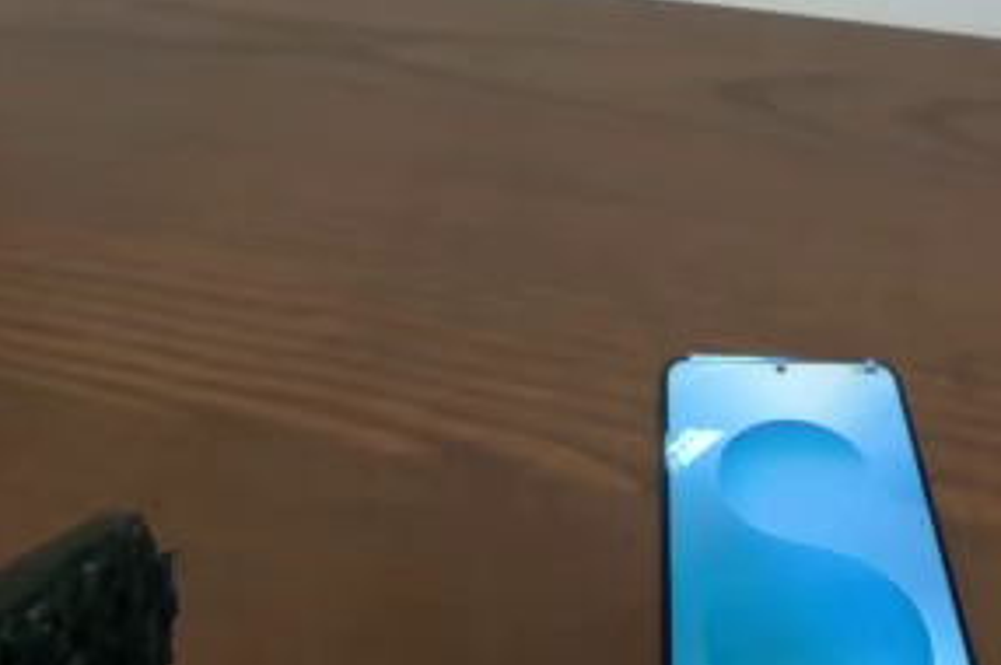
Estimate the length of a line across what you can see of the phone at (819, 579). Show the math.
Actual span ≈ 7.4 cm
Endpoints: (668, 582), (951, 577)
Span in pixels = sqrt((951 - 668)^2 + (582 - 577)^2) = 283 px
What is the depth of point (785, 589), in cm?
29.2
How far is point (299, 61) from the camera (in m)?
0.537
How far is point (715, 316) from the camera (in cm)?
39.5
